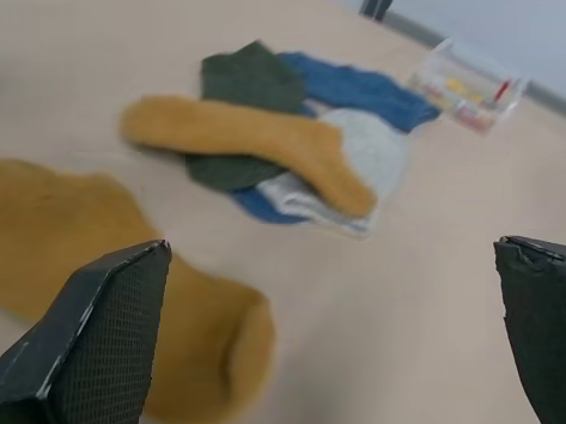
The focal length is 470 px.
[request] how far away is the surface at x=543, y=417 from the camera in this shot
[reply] 78 millimetres
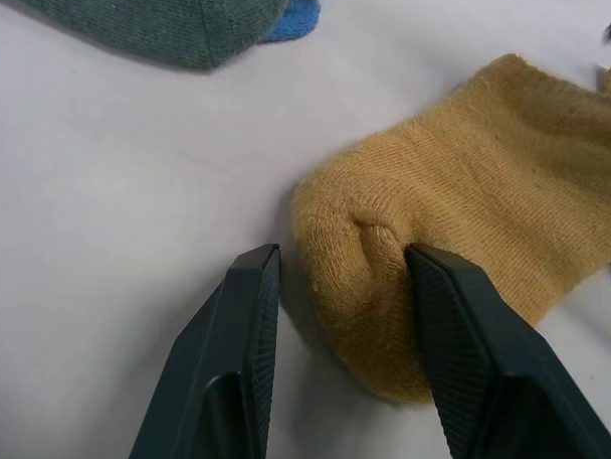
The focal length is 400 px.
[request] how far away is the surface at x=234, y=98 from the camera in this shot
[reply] 125 millimetres
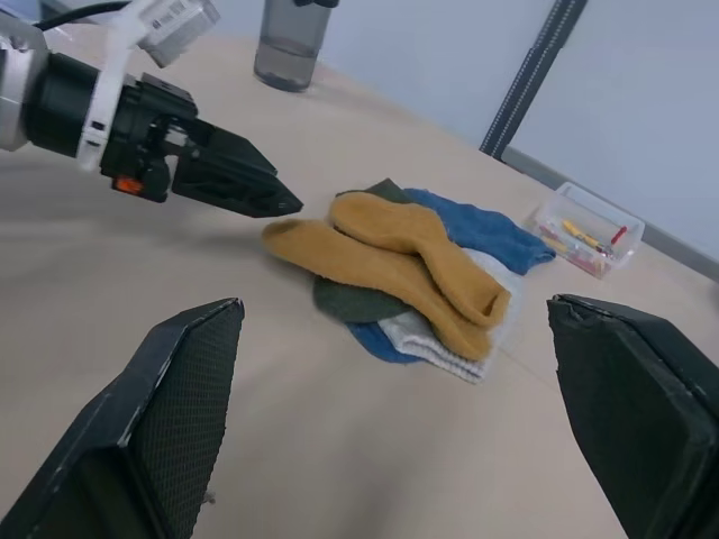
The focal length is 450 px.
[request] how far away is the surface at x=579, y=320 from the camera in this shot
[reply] 84 millimetres
